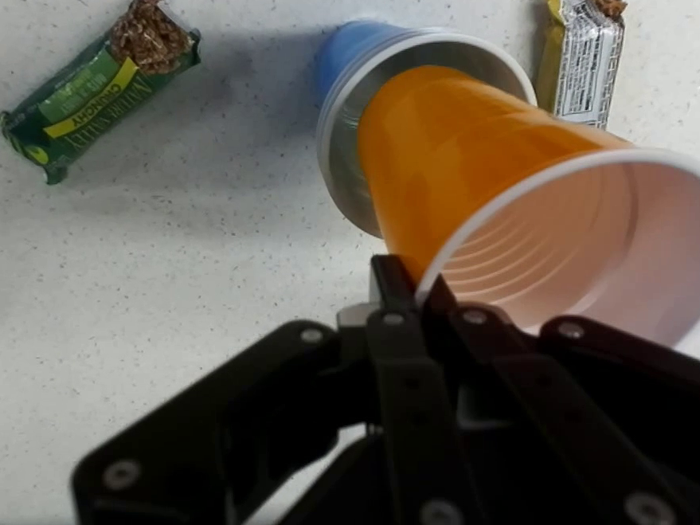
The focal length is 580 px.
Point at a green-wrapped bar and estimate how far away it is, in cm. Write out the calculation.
Position in the image: (92, 98)
Edge pixels: (21, 153), (175, 21)
Apparent size = sqrt((175 - 21)^2 + (153 - 21)^2) = 203 px
Real size ≈ 11.9 cm
Distance from the camera = focal length * real size / apparent size = 580 * 11.9 / 203 = 34.0 cm
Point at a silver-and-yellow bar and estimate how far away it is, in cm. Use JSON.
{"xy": [584, 67], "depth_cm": 34.2}
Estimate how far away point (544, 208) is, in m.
0.215
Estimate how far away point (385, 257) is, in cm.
16.5
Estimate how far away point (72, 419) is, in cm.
47.9
